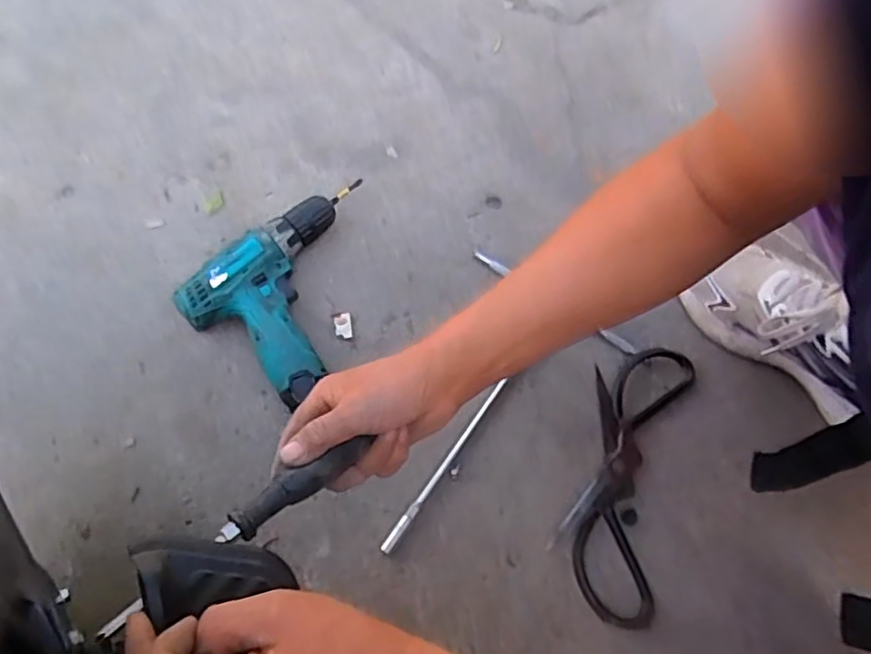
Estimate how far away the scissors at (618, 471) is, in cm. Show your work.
Opposite edges: (653, 347), (605, 623)
True span across the view ≈ 24.9 cm
Span in the image = √((653 − 605)² + (623 − 347)²) = 280 px
Focal length ≈ 660 px
Distance = focal length × true span ÷ span in the image = 660 × 24.9 ÷ 280 = 58.7 cm
